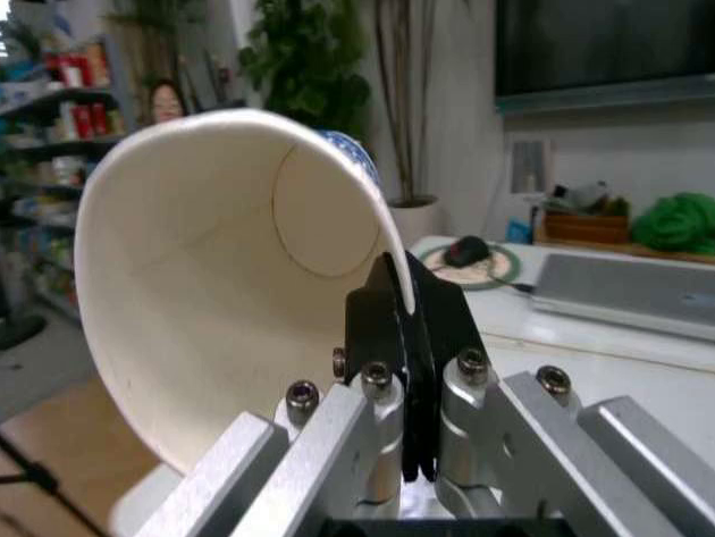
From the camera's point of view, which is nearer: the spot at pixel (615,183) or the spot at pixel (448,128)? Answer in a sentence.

That's the spot at pixel (615,183).

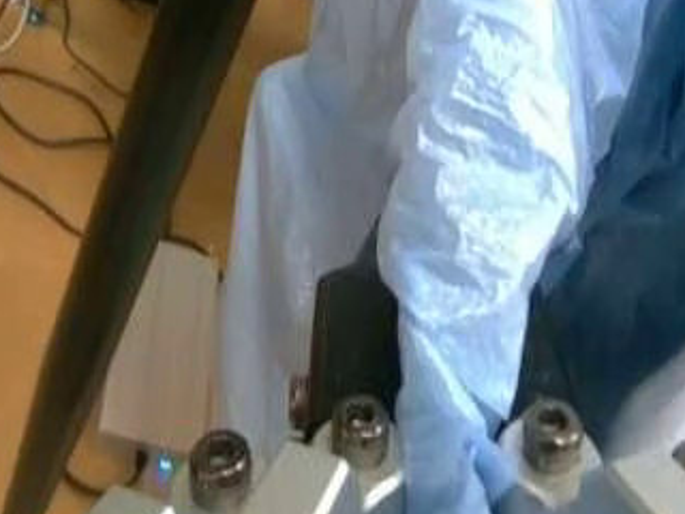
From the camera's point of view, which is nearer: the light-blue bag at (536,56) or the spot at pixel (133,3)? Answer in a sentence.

That's the light-blue bag at (536,56).

